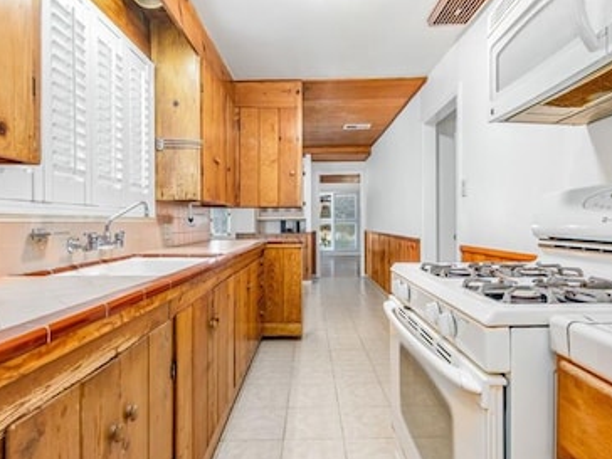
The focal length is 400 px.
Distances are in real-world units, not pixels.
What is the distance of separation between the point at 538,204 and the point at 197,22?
2.50m

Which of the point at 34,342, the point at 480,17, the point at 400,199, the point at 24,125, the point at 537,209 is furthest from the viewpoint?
the point at 400,199

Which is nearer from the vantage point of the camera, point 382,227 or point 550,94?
point 550,94

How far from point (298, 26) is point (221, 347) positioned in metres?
2.34

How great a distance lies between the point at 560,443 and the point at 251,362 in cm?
251

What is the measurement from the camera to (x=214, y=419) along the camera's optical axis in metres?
1.83

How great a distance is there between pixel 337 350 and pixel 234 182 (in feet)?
6.26

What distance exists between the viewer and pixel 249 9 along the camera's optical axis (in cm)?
278

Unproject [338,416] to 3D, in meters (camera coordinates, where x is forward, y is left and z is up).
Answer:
(2.21, -0.18, -1.03)

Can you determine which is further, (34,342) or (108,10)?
(108,10)

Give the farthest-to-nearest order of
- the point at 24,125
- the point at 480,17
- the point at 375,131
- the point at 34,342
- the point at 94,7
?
the point at 375,131 → the point at 480,17 → the point at 94,7 → the point at 24,125 → the point at 34,342

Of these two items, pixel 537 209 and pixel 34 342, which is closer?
pixel 34 342

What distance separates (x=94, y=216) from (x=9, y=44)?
3.54 feet

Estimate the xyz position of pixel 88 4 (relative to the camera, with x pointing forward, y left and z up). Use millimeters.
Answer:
(1909, 1008, 1045)

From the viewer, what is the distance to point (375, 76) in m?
4.02

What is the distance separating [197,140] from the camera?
2.81m

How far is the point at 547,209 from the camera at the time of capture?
5.13ft

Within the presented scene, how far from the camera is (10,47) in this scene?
0.99m

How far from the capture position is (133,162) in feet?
7.81

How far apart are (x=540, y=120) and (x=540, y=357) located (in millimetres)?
1097

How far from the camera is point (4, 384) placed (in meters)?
0.58

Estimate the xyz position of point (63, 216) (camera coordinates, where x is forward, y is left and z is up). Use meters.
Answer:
(1.71, 1.01, 0.05)

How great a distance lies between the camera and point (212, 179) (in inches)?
124
